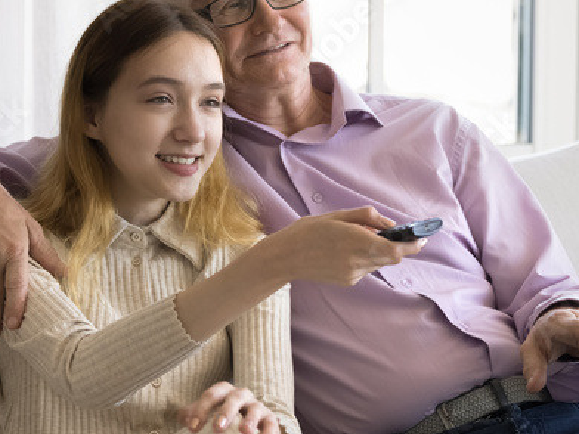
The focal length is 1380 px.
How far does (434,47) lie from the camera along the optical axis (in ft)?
10.0

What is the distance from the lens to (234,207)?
1745 mm

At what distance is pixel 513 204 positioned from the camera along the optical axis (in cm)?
198

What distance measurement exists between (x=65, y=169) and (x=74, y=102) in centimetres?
9

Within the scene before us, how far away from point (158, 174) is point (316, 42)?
4.25 ft

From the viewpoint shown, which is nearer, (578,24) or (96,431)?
(96,431)

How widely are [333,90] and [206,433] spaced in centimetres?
73

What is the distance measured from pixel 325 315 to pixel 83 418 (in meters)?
0.35

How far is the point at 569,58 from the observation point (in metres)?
3.11

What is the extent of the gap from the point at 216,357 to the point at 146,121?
0.30 meters

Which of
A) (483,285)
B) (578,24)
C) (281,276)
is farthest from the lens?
(578,24)

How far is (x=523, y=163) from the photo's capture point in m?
2.23

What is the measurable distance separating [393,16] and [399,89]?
0.16 metres

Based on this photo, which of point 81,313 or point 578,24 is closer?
point 81,313

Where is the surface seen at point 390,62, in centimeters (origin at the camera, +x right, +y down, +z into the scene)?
(22, -34, 302)

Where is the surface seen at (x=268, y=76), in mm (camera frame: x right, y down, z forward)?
(-30, -195, 1910)

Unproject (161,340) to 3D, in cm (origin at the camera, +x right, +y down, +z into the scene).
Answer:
(-14, 13, 145)

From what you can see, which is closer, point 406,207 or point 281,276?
point 281,276

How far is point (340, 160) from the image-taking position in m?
1.91

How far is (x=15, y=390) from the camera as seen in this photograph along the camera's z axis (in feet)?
5.51

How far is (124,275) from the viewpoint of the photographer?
168 cm

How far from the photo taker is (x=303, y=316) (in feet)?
5.82

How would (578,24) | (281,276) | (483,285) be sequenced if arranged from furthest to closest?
(578,24) > (483,285) > (281,276)
